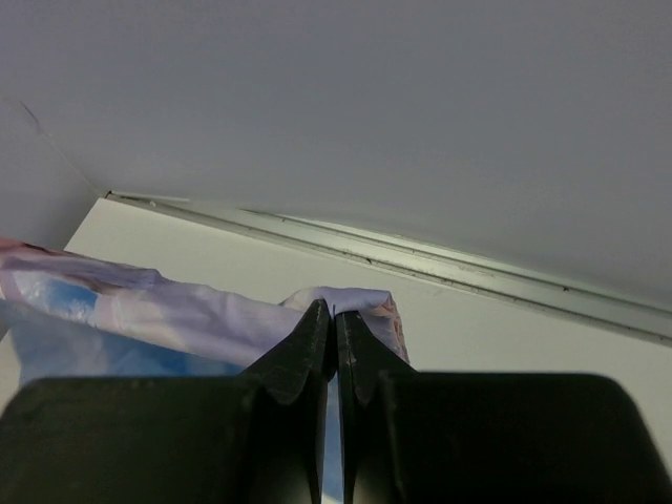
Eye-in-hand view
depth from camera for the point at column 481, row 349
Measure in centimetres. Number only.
46.3
